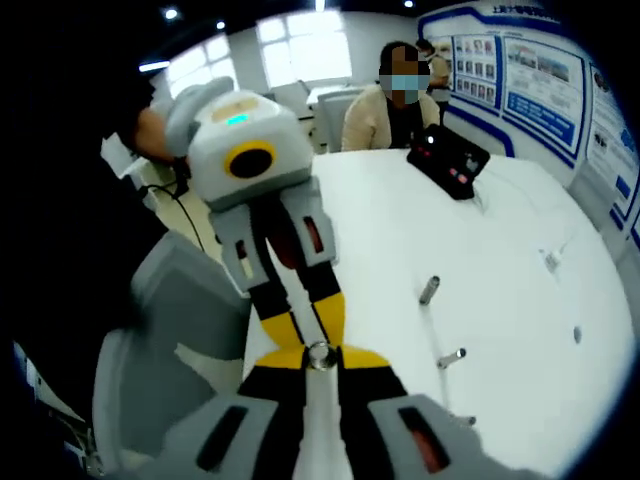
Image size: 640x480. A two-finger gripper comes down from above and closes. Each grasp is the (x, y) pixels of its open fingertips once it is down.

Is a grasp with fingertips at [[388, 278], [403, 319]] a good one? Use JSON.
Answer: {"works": false, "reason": "misses"}

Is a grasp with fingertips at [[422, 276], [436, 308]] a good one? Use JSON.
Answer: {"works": true}

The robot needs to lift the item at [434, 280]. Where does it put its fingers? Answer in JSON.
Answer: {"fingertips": [[417, 285], [440, 298]]}

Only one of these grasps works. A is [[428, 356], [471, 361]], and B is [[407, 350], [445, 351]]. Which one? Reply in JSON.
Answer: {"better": "A", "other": "finger_hits_object"}

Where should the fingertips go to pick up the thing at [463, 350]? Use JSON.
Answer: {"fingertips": [[446, 347], [456, 371]]}

